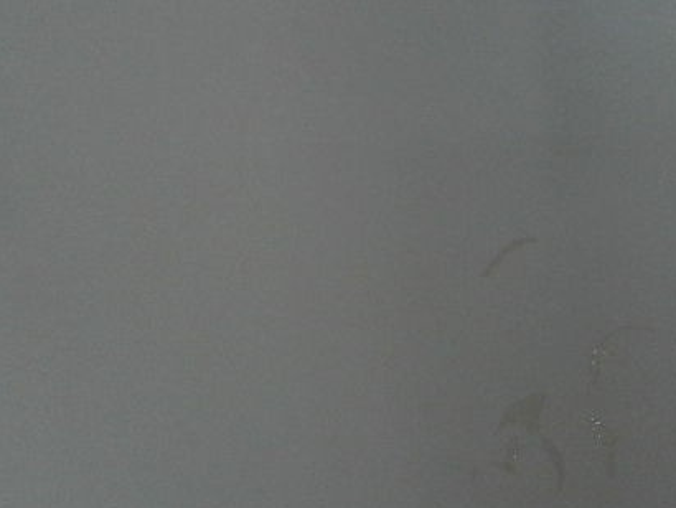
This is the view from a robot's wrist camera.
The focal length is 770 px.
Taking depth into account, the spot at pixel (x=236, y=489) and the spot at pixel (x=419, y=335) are 11.1 cm apart.
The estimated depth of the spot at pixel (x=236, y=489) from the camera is 36.3 cm.
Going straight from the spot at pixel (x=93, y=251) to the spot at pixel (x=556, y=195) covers 22.5 cm.
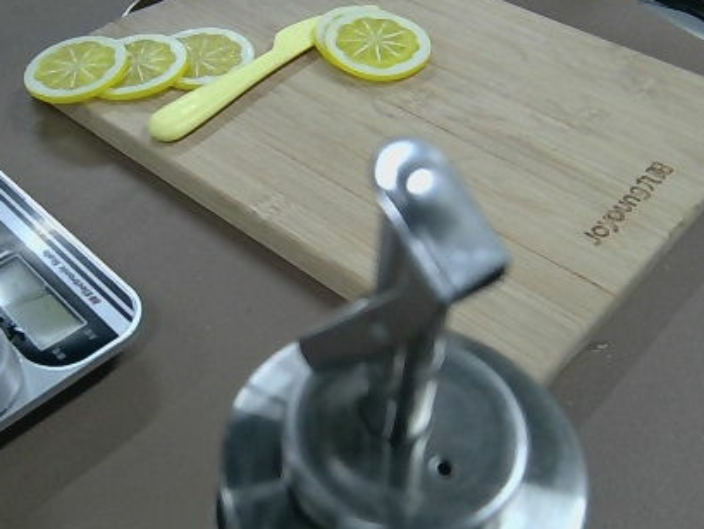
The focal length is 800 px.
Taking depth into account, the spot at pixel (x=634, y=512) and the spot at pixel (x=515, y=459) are 20.6 cm apart.
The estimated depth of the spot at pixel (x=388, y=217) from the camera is 8.3 cm.
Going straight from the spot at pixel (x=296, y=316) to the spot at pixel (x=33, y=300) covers 10.9 cm.
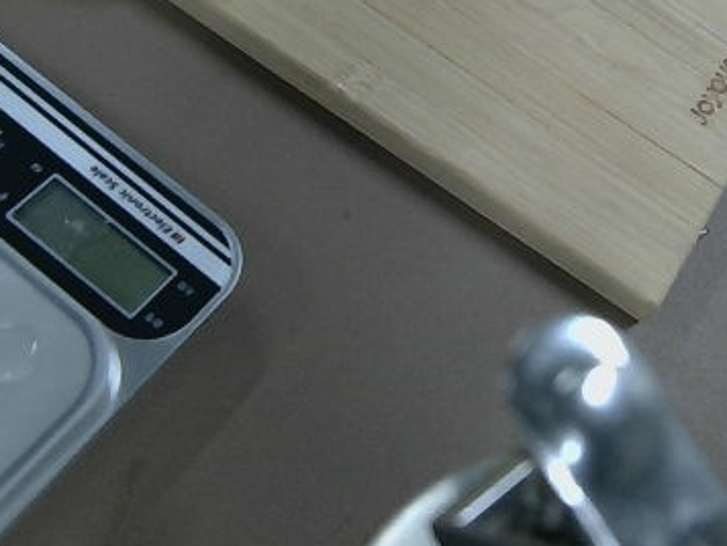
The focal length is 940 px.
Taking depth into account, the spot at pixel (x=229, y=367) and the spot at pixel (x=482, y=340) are 9.0 cm apart.
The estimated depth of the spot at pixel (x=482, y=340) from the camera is 34.8 cm.
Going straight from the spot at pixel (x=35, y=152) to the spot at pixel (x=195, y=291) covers 7.2 cm.
